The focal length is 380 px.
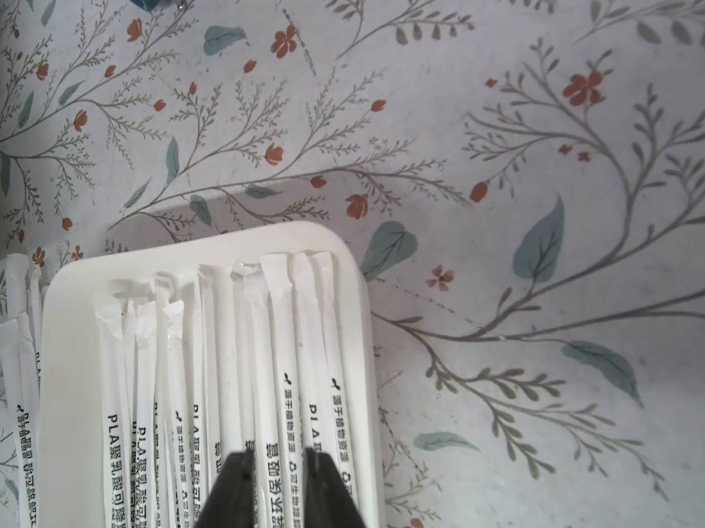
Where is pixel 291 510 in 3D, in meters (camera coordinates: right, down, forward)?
(-0.030, 0.109, 0.175)

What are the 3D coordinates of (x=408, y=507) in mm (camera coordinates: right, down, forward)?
(22, 98, 169)

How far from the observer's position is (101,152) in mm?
241

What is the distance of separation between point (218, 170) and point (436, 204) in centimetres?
12.3

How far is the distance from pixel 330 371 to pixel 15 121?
0.339 metres

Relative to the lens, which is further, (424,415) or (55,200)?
(55,200)

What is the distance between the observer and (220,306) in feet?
0.647

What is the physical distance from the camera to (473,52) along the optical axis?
0.182m

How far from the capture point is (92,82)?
25.0cm

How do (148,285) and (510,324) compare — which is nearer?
(510,324)

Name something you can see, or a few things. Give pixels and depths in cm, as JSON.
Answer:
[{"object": "boxed straw", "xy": [276, 376], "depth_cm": 18.9}]

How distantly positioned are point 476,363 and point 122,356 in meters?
0.194

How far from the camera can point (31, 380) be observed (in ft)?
0.746

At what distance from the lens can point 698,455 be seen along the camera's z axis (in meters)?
0.151

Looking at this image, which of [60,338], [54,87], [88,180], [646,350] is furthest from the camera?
[54,87]

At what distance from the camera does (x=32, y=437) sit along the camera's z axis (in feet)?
0.712

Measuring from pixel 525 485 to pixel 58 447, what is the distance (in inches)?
9.16

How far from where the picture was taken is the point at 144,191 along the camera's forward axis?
0.226m
